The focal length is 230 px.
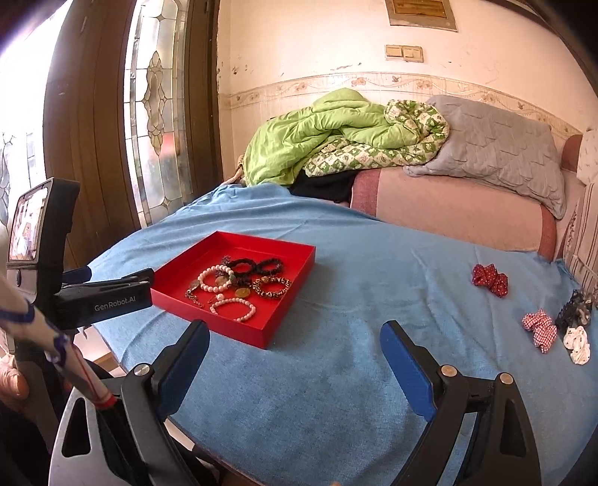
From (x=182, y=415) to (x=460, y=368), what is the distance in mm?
336

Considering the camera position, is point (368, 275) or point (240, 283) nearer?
point (240, 283)

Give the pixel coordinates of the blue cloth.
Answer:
[373,283]

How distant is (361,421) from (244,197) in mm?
818

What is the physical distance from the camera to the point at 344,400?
0.199 meters

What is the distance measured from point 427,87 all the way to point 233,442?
3.900ft

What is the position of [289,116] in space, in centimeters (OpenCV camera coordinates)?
(-2.5, -63.2, 88.3)

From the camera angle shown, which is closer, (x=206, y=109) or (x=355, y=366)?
(x=355, y=366)

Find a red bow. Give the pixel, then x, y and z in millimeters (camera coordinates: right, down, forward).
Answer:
[490,279], at (385, 43, 329)

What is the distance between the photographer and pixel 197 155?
3.734 ft

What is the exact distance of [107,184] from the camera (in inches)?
28.60

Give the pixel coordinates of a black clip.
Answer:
(574, 310)

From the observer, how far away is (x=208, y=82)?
3.251 ft

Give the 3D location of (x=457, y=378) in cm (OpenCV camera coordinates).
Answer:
(6.2, 4.6, 6.2)

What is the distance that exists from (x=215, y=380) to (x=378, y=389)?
0.594 ft

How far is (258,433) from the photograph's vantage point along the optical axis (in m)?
0.170

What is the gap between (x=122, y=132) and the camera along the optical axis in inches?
27.46

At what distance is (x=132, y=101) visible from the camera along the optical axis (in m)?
0.675

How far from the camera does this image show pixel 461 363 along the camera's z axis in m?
0.216

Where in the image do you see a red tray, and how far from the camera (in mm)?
[292,295], 345 mm

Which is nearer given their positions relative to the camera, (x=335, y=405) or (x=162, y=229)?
(x=335, y=405)

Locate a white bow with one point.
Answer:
(577,344)

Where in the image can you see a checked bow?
[539,329]
